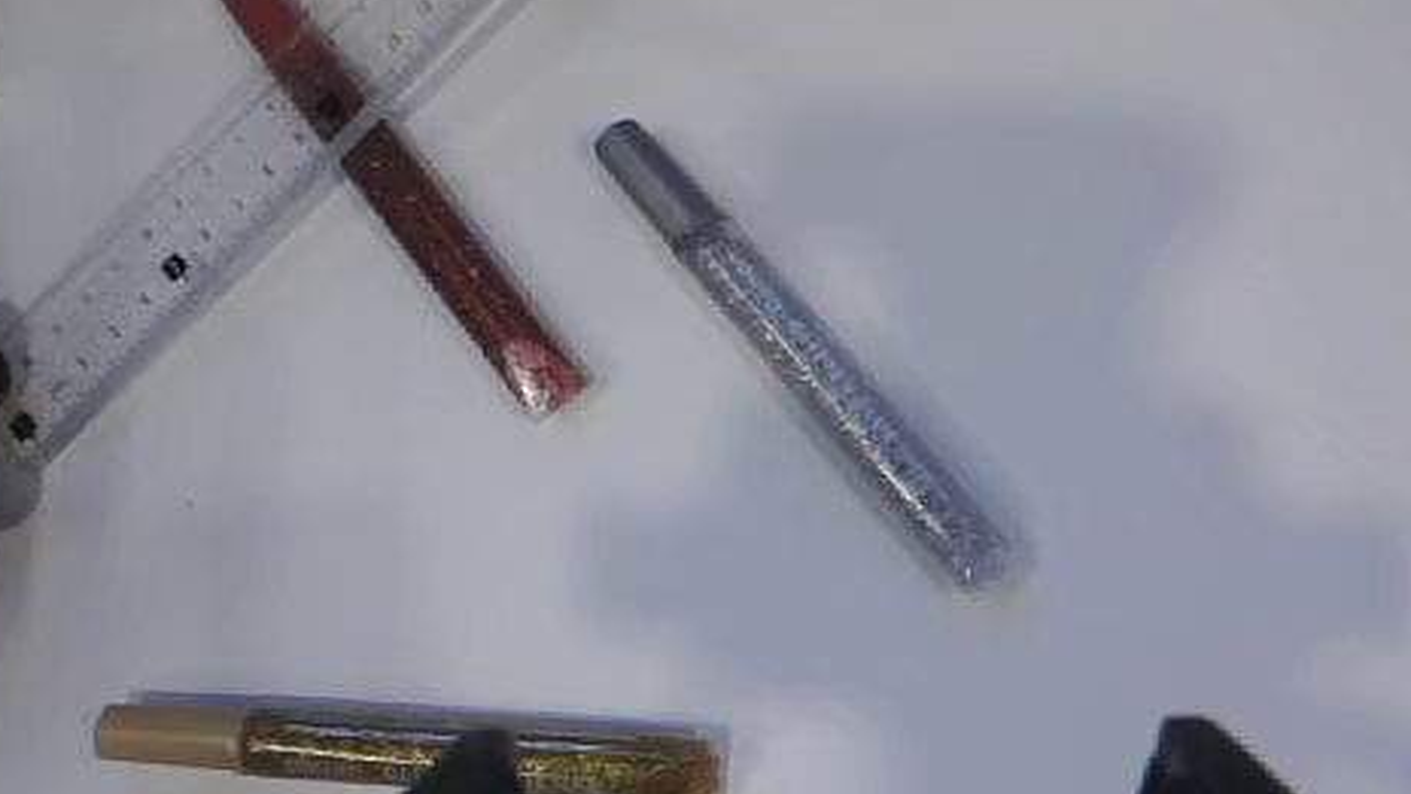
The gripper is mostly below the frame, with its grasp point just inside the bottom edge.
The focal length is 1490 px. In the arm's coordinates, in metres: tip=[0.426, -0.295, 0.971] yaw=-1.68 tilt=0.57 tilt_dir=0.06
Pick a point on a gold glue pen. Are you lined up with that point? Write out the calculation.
Gold glue pen: pixel (609, 762)
Going straight down, the gripper lands at: (906, 699)
Gap right in the image ≈ -0.059 m
Gap up in the image ≈ -0.012 m
Image right, in the arm's axes = (cos(yaw), sin(yaw)) = (cos(-1.68), sin(-1.68)) = (-0.109, -0.994)
Image up, in the arm's axes = (-sin(yaw), cos(yaw)) = (0.994, -0.109)
Move = gap right × image right + gap up × image up = -0.059 × (-0.109, -0.994) + (-0.012) × (0.994, -0.109) = (-0.005, 0.060) m
Target = tip + move = (0.426, -0.295) + (-0.005, 0.060) = (0.421, -0.235) m
Distance to move = √((-0.005)² + 0.060²) = 0.060 m
Lined up (within 0.02 m)? 0.060 ≥ 0.02, so no
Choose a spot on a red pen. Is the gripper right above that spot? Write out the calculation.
Red pen: pixel (314, 71)
Going straight down, the gripper lands at: (906, 699)
Gap right in the image ≈ -0.130 m
Gap up in the image ≈ 0.140 m
Image right, in the arm's axes = (cos(yaw), sin(yaw)) = (cos(-1.68), sin(-1.68)) = (-0.109, -0.994)
Image up, in the arm's axes = (-sin(yaw), cos(yaw)) = (0.994, -0.109)
Move = gap right × image right + gap up × image up = -0.130 × (-0.109, -0.994) + 0.140 × (0.994, -0.109) = (0.153, 0.114) m
Target = tip + move = (0.426, -0.295) + (0.153, 0.114) = (0.579, -0.181) m
Distance to move = √(0.153² + 0.114²) = 0.191 m
Lined up (within 0.02 m)? 0.191 ≥ 0.02, so no
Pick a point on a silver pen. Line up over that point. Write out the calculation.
Silver pen: pixel (825, 381)
Going straight down, the gripper lands at: (906, 699)
Gap right in the image ≈ -0.015 m
Gap up in the image ≈ 0.066 m
Image right, in the arm's axes = (cos(yaw), sin(yaw)) = (cos(-1.68), sin(-1.68)) = (-0.109, -0.994)
Image up, in the arm's axes = (-sin(yaw), cos(yaw)) = (0.994, -0.109)
Move = gap right × image right + gap up × image up = -0.015 × (-0.109, -0.994) + 0.066 × (0.994, -0.109) = (0.067, 0.008) m
Target = tip + move = (0.426, -0.295) + (0.067, 0.008) = (0.493, -0.287) m
Distance to move = √(0.067² + 0.008²) = 0.067 m
Lined up before moving (within 0.02 m)? 0.067 ≥ 0.02, so no
